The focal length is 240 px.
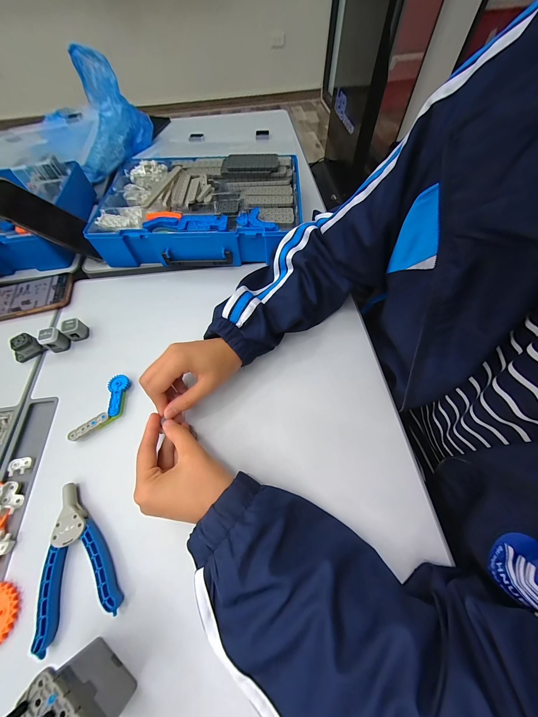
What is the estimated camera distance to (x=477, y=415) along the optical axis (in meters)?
0.216

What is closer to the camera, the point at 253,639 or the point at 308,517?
the point at 253,639

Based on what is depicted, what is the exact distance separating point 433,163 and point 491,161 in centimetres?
5.0

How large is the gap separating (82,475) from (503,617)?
1.334 ft

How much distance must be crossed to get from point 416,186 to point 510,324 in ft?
0.444

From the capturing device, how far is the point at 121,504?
0.273m

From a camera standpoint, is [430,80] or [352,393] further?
[430,80]

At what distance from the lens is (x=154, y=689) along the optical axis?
0.203 m

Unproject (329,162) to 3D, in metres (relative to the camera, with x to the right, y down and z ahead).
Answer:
(0.436, -1.410, 1.720)

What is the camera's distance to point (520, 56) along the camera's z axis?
0.452 feet

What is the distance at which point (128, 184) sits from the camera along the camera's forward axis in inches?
18.62

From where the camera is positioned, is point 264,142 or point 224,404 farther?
point 264,142

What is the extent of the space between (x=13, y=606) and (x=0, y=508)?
0.095 meters

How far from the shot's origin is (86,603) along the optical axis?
9.15 inches

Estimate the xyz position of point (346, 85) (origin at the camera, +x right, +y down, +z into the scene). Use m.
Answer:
(0.470, -1.657, 1.449)

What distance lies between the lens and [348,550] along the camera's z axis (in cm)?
21.9

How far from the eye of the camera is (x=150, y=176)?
48.9 centimetres

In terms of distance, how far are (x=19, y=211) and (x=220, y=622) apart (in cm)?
59.0

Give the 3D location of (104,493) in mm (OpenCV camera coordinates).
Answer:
(-190, 156, 276)

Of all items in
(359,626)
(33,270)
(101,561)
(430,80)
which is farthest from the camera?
(430,80)

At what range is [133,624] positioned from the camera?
0.223 m

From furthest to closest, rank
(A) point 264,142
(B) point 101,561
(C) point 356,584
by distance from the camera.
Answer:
(A) point 264,142 → (B) point 101,561 → (C) point 356,584

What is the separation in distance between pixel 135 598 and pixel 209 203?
0.565 meters
